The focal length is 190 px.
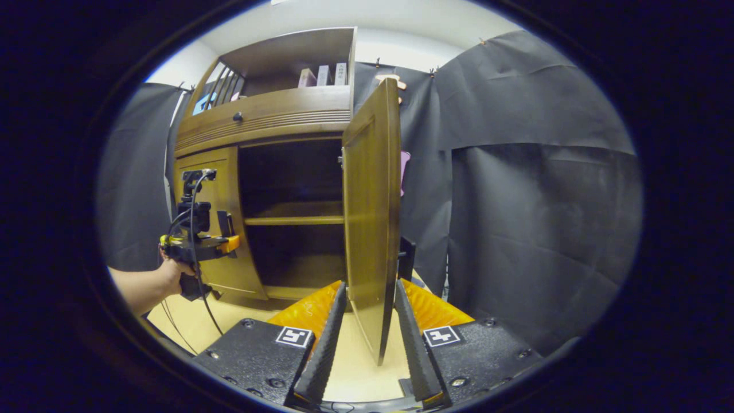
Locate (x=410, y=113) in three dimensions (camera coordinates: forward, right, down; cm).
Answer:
(66.4, 18.0, -47.3)

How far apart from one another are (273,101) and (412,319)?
0.299m

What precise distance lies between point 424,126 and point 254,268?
2.553ft

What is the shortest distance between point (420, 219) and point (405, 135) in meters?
0.381

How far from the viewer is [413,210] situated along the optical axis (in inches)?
25.86

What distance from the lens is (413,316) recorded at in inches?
3.23

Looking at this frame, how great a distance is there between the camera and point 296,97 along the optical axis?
0.189 meters

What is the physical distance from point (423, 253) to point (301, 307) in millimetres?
624

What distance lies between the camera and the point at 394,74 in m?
0.704

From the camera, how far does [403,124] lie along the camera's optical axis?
2.185 ft

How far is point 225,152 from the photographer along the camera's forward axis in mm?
181

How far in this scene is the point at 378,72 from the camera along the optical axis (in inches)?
27.80

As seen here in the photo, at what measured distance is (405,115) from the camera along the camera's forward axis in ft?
2.214

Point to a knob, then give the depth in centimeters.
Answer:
(237, 117), 16.8 centimeters

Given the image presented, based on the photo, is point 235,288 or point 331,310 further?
point 235,288

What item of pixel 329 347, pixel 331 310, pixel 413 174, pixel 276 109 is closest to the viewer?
pixel 329 347

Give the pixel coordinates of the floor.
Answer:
(189, 327)

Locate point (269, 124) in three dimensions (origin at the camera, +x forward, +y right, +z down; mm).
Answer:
(187, -128, -128)

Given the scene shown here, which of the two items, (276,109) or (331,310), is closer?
(331,310)
